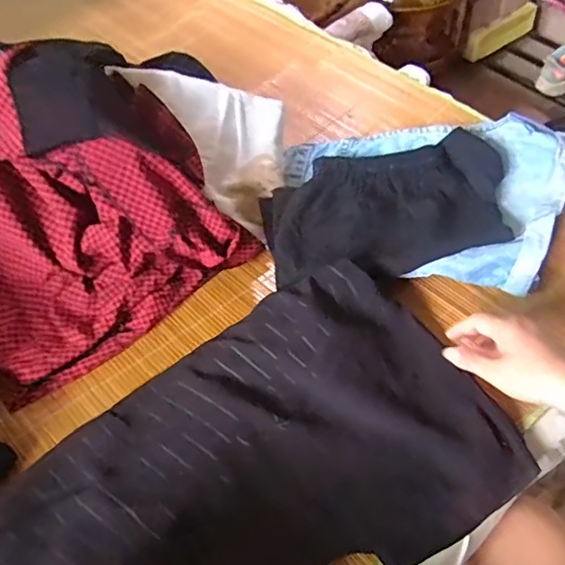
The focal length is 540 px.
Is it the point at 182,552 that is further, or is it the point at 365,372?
the point at 365,372

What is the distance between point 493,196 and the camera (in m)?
0.625

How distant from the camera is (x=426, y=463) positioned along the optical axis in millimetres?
452

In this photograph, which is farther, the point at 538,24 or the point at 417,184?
the point at 538,24

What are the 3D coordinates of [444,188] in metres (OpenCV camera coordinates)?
(0.194, -0.110, 0.640)

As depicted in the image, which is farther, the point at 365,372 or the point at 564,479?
the point at 564,479

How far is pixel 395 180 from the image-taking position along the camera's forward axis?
650 millimetres

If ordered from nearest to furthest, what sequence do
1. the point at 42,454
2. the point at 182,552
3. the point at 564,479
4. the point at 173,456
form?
1. the point at 182,552
2. the point at 173,456
3. the point at 42,454
4. the point at 564,479

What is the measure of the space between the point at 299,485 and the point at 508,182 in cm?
44.5

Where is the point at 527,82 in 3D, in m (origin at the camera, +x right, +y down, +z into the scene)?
(0.786, -0.634, 1.720)

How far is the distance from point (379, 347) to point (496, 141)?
33.8 centimetres

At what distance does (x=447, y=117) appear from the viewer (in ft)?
2.509

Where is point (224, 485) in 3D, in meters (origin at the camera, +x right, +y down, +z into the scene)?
(-0.050, 0.179, 0.466)

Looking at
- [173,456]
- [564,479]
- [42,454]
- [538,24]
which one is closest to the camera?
[173,456]

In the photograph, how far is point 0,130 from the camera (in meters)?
0.574

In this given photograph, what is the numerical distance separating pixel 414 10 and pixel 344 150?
0.948m

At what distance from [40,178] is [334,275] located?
30.4cm

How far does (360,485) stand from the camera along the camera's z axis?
45.0 cm

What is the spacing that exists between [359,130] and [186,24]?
1.358ft

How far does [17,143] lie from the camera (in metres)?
0.567

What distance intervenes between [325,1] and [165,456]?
1130 millimetres

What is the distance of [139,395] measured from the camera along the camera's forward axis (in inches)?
20.83

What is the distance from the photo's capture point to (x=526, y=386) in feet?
1.332
